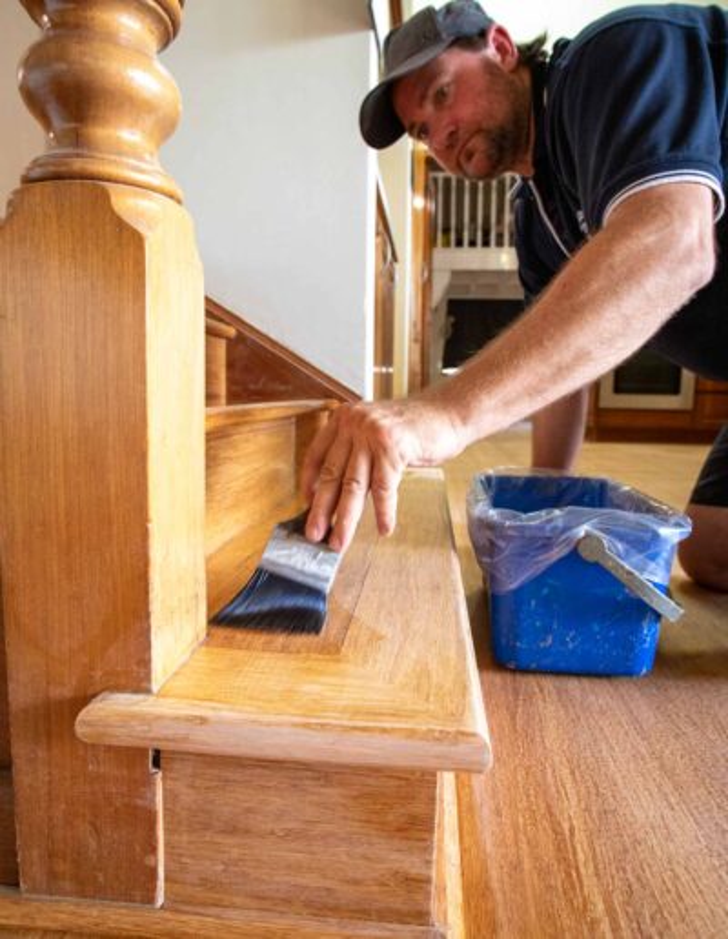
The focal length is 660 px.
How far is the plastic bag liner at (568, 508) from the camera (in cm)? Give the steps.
Opposite edges: (467, 526), (691, 526)
Physical size ≈ 30.9 cm
Size in pixels = 691 − 467 = 224 px
Depth = focal length × physical size / size in pixels = 660 × 30.9 / 224 = 91.0 cm
